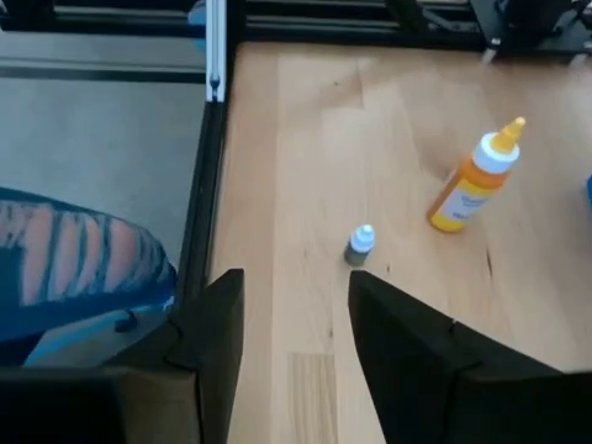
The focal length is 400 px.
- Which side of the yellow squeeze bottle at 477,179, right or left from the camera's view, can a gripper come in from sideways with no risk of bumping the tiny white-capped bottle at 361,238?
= right
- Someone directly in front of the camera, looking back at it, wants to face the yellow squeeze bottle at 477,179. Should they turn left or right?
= left
